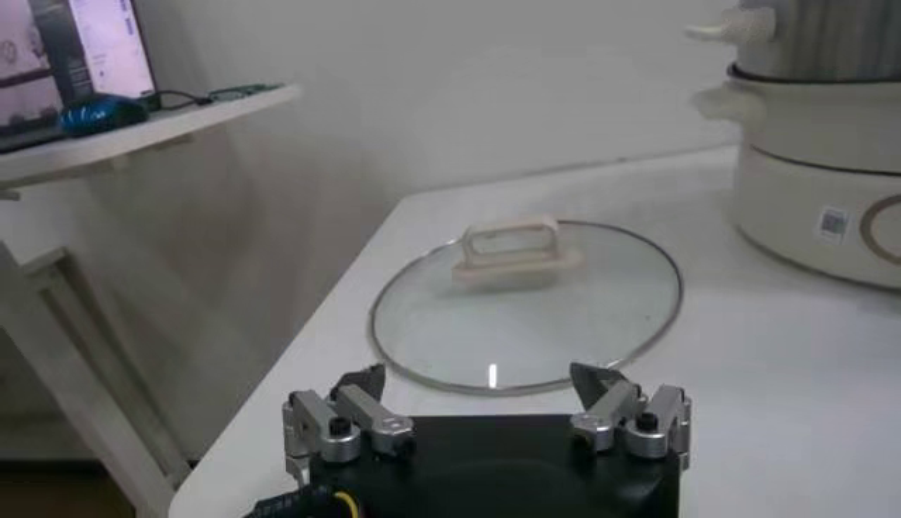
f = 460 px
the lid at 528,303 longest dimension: 27.3 cm
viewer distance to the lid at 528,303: 41.0 cm
